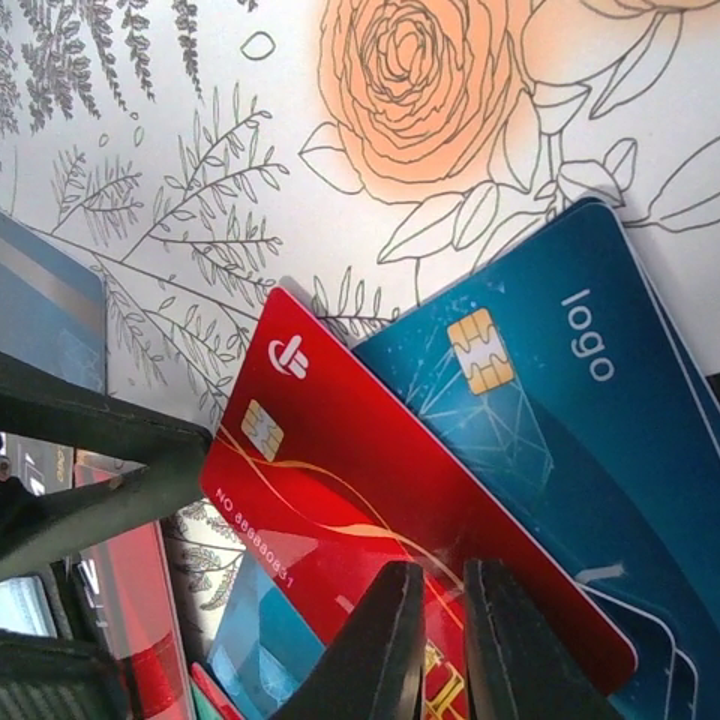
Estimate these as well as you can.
Which direction along each gripper axis, and how far, to get the fingertips on the large blue VIP card @ [533, 363]?
A: right by 1.0 cm; down by 3.5 cm; forward by 0.7 cm
B: right by 1.0 cm; up by 3.5 cm; forward by 0.7 cm
B
Left of the end effector or right of it, where's the propped-up red card @ [342, 491]?
A: left
B: right
A
What's the image-vertical offset of the propped-up red card @ [342, 491] from the gripper's line in the wrist camera?
up by 0.3 cm
depth of the propped-up red card @ [342, 491]
A: 7.1 cm
B: 4.4 cm
C: 11.4 cm
D: 18.3 cm
C
